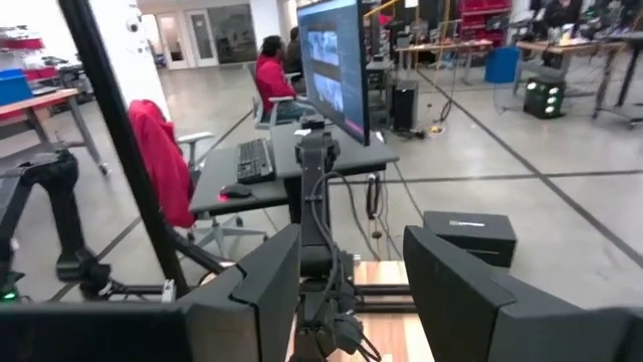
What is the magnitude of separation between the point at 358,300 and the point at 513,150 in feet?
11.326

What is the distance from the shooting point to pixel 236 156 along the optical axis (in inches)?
60.51

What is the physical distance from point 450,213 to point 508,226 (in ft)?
1.163

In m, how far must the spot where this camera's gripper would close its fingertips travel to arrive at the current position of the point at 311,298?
0.405

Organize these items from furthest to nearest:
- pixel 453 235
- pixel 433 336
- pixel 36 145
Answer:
pixel 36 145 > pixel 453 235 > pixel 433 336

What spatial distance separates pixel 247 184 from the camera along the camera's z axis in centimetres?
126.5

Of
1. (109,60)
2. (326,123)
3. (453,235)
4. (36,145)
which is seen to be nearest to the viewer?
(109,60)

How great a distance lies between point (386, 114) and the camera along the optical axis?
4.396 m

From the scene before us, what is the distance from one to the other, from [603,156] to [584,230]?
1477mm

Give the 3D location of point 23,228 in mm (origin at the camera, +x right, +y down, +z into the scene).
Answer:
(-2599, 407, 2815)

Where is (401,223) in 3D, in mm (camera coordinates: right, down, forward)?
(620, 325, 2541)

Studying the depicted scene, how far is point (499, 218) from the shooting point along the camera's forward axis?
2.116m

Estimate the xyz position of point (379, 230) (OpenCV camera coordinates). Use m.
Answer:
(0.359, 0.305, 2.038)

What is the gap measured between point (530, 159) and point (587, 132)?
1135 mm

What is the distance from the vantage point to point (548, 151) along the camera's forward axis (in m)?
3.423

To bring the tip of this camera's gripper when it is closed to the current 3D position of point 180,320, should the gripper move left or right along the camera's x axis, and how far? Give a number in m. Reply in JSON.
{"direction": "left", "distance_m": 0.026}

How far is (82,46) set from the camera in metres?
0.533

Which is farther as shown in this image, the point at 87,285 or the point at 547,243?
the point at 547,243

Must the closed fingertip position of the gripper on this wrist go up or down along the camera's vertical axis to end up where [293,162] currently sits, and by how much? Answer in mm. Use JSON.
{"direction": "up", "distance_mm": 92}

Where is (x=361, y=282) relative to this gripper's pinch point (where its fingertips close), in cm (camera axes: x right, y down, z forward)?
(9.1, 24.1, 73.5)

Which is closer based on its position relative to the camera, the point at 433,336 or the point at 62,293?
the point at 433,336

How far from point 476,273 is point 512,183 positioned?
10.852 feet

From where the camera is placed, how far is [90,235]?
103.91 inches

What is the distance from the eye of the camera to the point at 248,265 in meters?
0.075

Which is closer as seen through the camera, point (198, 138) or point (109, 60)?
point (109, 60)

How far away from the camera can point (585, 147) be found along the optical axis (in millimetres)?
3433

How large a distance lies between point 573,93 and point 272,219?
464.1 centimetres
